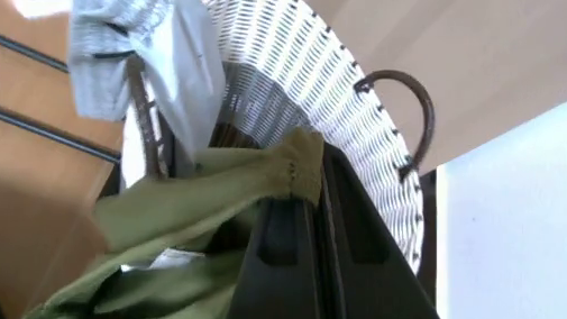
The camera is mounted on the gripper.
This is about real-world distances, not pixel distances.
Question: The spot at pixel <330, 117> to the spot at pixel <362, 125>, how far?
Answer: 66 millimeters.

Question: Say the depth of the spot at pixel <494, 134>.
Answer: 800 millimeters.

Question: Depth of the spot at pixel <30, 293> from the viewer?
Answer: 580 millimeters.

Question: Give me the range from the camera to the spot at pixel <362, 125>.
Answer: 490 millimeters.

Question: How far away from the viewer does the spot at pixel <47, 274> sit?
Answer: 600 millimeters.

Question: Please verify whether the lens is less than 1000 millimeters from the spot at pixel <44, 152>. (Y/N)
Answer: Y.

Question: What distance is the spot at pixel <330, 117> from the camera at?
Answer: 543 millimeters.

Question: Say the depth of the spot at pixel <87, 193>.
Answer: 670 millimeters.

